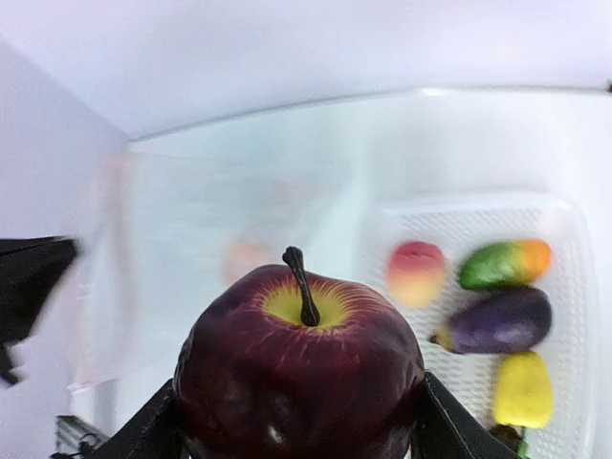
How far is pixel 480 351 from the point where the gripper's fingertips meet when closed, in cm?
31.1

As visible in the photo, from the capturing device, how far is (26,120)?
20.24 inches

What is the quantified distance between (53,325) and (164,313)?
1.052 ft

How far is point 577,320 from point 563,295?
0.130 ft

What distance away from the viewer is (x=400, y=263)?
1.168 feet

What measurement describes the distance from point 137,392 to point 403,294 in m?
0.512

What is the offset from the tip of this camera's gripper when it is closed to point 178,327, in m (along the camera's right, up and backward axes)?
(-0.211, -0.118, -0.439)

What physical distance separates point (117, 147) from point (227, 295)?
2.804 ft

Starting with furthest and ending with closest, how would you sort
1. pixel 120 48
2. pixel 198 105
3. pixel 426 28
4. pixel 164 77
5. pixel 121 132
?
1. pixel 121 132
2. pixel 198 105
3. pixel 164 77
4. pixel 120 48
5. pixel 426 28

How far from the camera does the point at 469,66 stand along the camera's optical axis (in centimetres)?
45.7

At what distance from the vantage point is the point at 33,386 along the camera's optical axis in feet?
1.665

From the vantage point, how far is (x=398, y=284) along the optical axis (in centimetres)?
35.0

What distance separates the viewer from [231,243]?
54.7cm

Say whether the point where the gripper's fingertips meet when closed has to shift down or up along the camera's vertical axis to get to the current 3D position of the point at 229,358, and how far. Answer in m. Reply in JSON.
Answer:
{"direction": "up", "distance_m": 0.025}

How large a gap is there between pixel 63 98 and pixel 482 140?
87.0 centimetres

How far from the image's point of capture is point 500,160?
16.54 inches

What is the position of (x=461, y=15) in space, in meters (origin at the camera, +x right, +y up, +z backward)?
(0.237, 0.314, -0.370)

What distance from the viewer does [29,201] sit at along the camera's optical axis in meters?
0.539

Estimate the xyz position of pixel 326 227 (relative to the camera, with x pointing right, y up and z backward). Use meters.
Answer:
(0.041, 0.005, -0.492)

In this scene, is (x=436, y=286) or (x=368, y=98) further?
(x=368, y=98)

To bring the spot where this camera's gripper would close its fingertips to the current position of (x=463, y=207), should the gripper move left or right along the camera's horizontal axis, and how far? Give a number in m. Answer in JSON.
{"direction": "right", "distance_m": 0.179}

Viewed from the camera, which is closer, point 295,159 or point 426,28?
point 426,28

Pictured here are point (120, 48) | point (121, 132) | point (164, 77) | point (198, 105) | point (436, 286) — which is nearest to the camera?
point (436, 286)

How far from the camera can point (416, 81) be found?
0.518 meters

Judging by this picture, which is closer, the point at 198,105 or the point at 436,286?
the point at 436,286

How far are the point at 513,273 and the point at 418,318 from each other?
13.3 centimetres

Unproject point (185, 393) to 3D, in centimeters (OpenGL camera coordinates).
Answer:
(-2.7, -3.8, -6.8)
